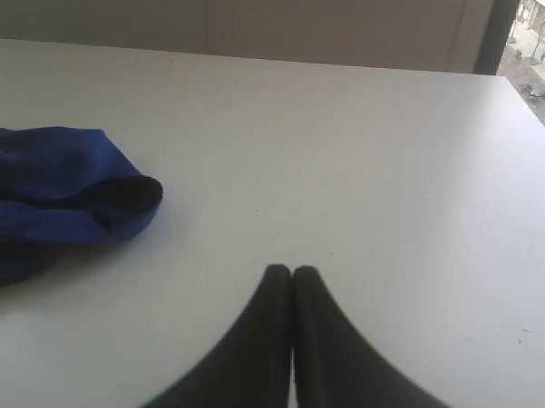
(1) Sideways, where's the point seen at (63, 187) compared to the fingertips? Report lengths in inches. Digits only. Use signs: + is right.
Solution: -8
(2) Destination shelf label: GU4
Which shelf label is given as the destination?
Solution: GU4
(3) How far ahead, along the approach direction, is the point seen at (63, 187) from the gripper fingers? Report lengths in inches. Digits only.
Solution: 10
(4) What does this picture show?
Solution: A mostly bare, pale surface with a piece of folded fabric at the left edge and dark gripper fingers at the bottom.
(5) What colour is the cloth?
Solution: Dark blue
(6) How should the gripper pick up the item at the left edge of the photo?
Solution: Pinch a raised fold of the fabric gently and lift it slowly.
